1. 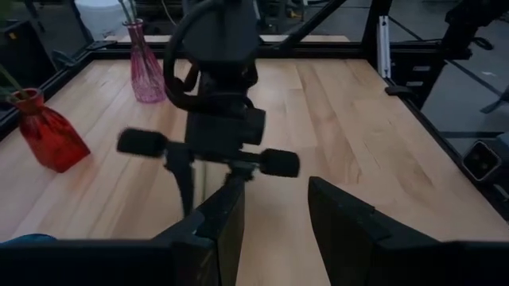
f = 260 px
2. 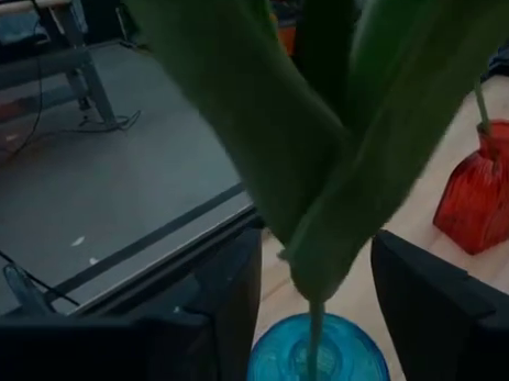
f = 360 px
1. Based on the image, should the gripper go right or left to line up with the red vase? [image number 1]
left
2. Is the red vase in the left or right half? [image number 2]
right
